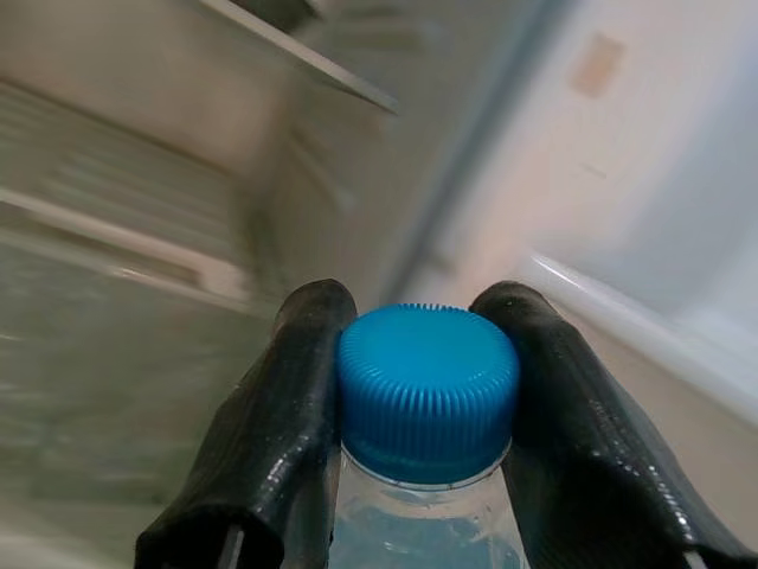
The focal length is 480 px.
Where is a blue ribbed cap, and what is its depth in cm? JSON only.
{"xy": [428, 372], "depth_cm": 7.0}
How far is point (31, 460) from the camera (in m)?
0.362
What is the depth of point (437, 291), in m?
0.235
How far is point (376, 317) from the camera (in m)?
0.083
